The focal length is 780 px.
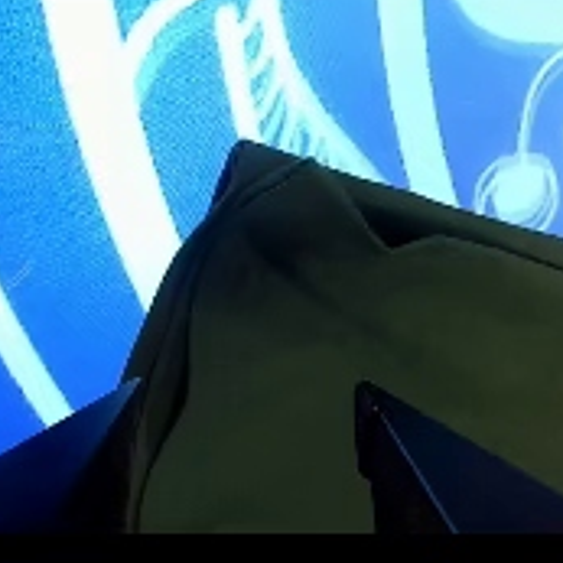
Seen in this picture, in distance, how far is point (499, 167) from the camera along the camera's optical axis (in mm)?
297

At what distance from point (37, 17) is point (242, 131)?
7.1cm

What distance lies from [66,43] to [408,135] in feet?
0.40

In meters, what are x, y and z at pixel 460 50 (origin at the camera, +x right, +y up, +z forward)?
(0.061, 0.080, 0.272)

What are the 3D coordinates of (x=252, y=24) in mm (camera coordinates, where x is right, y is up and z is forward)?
(-9, 79, 239)

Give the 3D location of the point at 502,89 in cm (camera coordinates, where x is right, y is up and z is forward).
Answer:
(7.9, 6.9, 28.5)

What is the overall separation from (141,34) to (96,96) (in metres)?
0.02

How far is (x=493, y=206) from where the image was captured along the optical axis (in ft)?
0.99

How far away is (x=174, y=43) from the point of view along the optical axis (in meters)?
0.23

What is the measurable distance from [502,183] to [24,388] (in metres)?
0.19

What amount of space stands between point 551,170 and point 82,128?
0.18 m

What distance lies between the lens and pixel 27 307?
242 mm

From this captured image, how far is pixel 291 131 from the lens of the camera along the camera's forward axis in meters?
0.26

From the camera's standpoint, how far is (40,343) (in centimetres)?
24.8

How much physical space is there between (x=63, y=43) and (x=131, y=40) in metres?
0.02

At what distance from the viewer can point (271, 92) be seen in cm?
24.9

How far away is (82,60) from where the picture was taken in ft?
0.73

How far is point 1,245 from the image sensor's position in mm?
232
